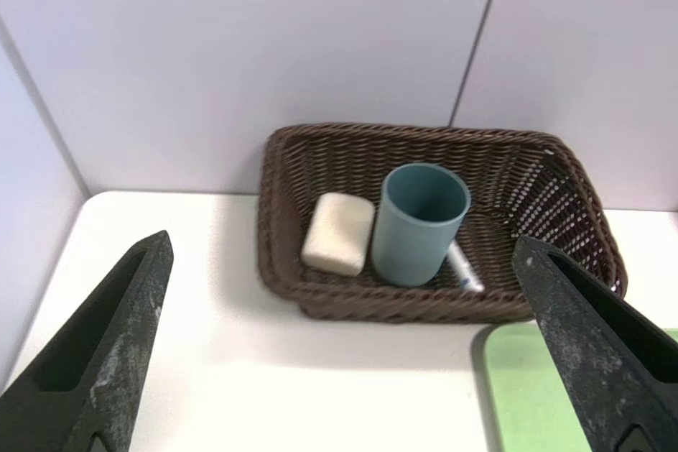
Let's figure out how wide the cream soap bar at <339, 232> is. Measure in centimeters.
Approx. 6.1 cm
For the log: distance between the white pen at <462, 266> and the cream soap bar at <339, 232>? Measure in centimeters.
Approx. 13.7 cm
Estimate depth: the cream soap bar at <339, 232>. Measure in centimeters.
Approx. 46.2 cm
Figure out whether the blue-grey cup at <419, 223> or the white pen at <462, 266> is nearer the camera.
The blue-grey cup
